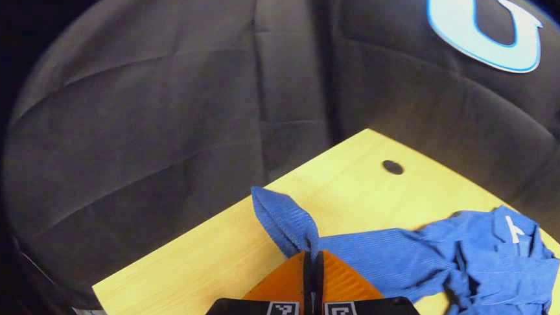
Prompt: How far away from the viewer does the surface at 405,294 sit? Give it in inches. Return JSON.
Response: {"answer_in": 6.0}

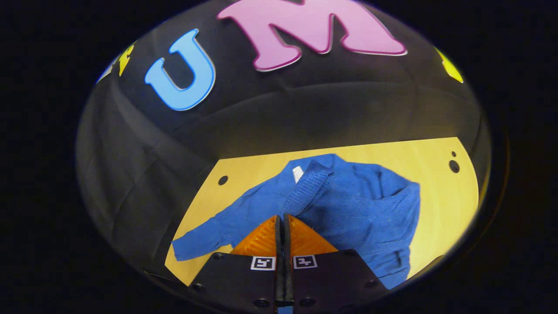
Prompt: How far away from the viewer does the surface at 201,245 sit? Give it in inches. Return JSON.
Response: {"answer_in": 12.2}

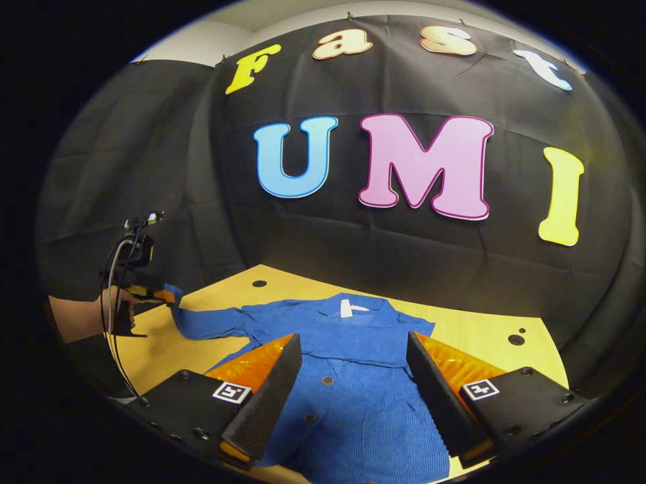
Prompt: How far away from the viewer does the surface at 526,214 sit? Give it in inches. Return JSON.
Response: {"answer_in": 14.4}

